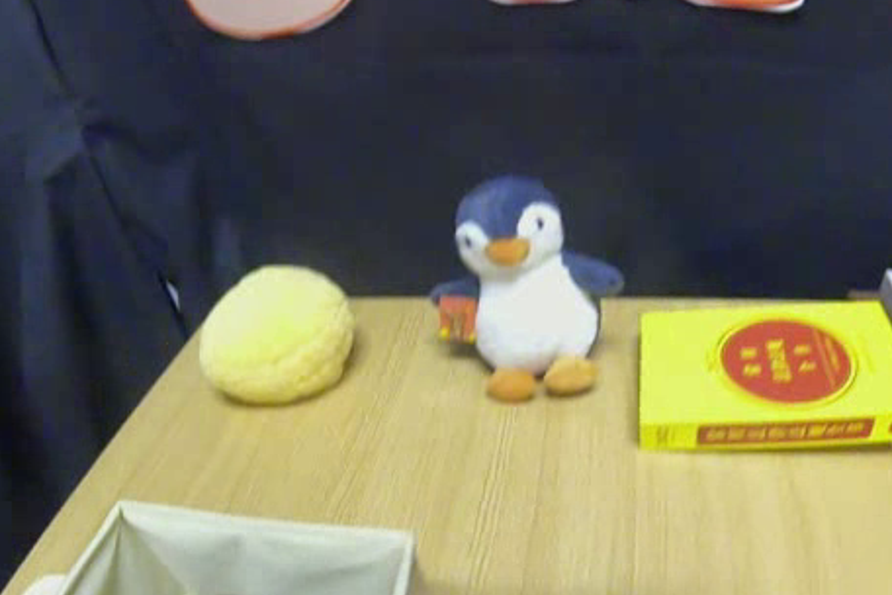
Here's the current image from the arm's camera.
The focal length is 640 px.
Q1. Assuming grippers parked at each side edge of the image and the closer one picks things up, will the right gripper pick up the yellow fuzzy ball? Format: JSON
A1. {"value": "no"}

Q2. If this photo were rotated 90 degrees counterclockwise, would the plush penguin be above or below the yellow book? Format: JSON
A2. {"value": "below"}

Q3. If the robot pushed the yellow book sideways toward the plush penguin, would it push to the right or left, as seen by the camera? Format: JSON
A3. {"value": "left"}

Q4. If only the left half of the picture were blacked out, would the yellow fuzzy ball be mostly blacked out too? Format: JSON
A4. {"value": "yes"}

